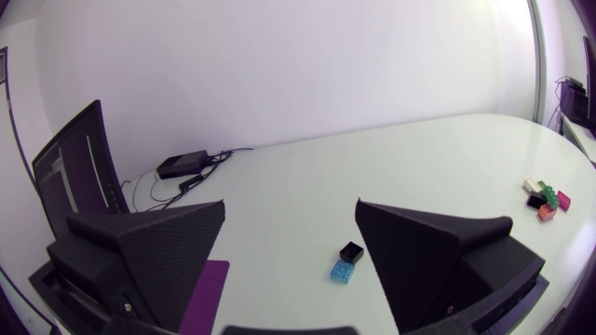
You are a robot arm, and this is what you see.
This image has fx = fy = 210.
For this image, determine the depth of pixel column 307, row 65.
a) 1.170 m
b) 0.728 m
b)
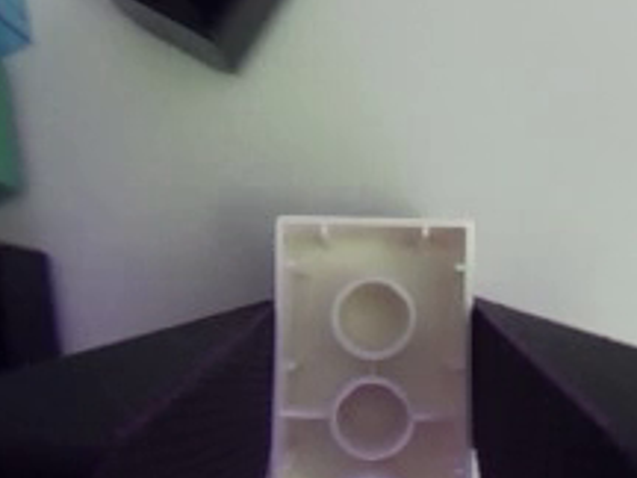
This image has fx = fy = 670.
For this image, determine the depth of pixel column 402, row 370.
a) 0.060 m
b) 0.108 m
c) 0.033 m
b)
